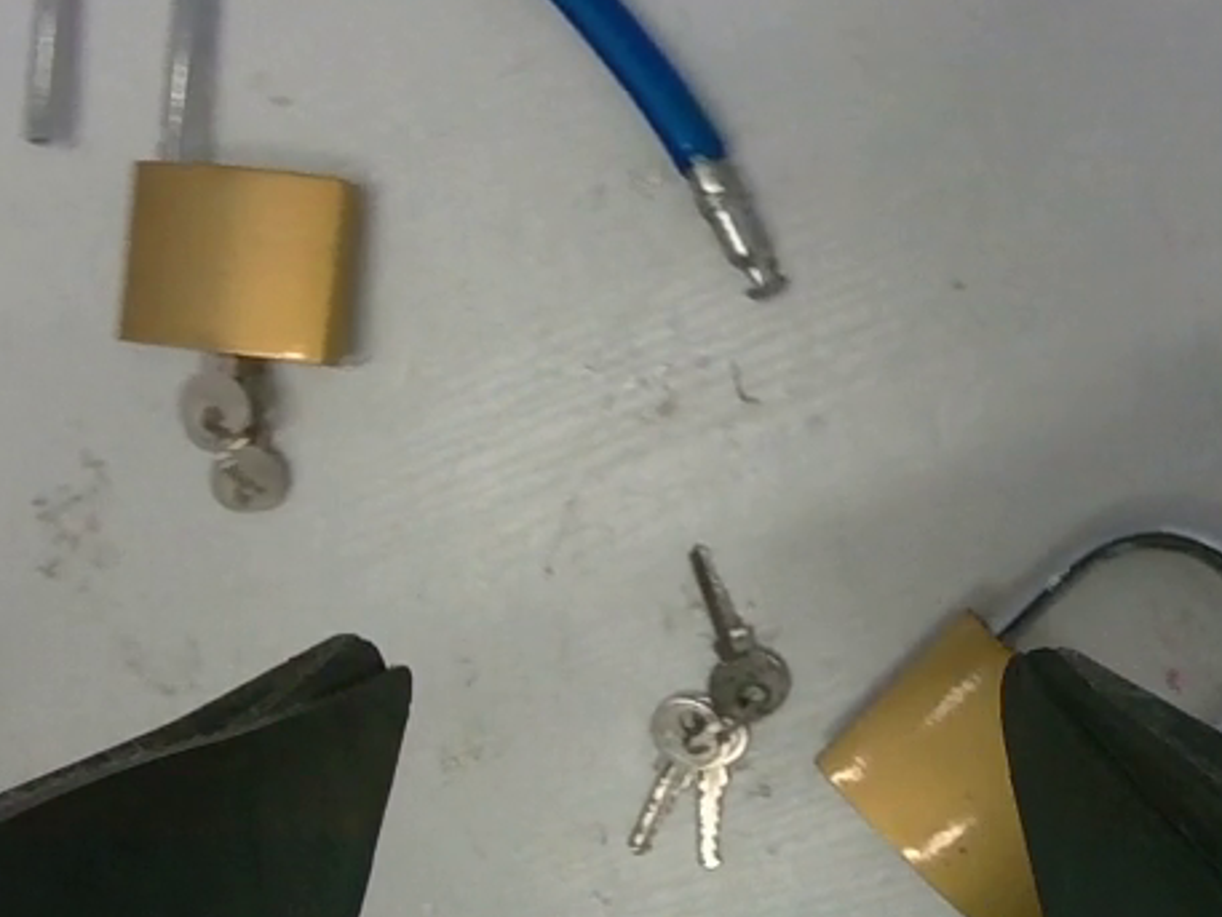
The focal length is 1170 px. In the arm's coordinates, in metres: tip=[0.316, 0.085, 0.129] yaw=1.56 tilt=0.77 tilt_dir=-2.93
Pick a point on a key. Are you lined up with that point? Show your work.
Key: pixel (747, 685)
Spot straight below the gripper: (817, 528)
Error right in the image ≈ -0.017 m
Error up in the image ≈ -0.038 m
Image right, in the arm's axes = (cos(yaw), sin(yaw)) = (cos(1.56), sin(1.56)) = (0.011, 1.000)
Image up, in the arm's axes = (-sin(yaw), cos(yaw)) = (-1.000, 0.011)
Move = error right · image right + error up · image up = -0.017 · (0.011, 1.000) + (-0.038) · (-1.000, 0.011) = (0.038, -0.017) m
Target = tip + move = (0.316, 0.085) + (0.038, -0.017) = (0.354, 0.068) m
Length of the move = √(0.038² + (-0.017)²) = 0.042 m
Lined up (within 0.02 m)? 0.042 ≥ 0.02, so no
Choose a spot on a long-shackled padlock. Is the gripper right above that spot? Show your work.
Long-shackled padlock: pixel (241, 231)
Spot straight below the gripper: (817, 528)
Error right in the image ≈ -0.138 m
Error up in the image ≈ 0.070 m
Image right, in the arm's axes = (cos(yaw), sin(yaw)) = (cos(1.56), sin(1.56)) = (0.011, 1.000)
Image up, in the arm's axes = (-sin(yaw), cos(yaw)) = (-1.000, 0.011)
Move = error right · image right + error up · image up = -0.138 · (0.011, 1.000) + 0.070 · (-1.000, 0.011) = (-0.072, -0.137) m
Target = tip + move = (0.316, 0.085) + (-0.072, -0.137) = (0.244, -0.052) m
Length of the move = √((-0.072)² + (-0.137)²) = 0.155 m
Lined up (within 0.02 m)? 0.155 ≥ 0.02, so no
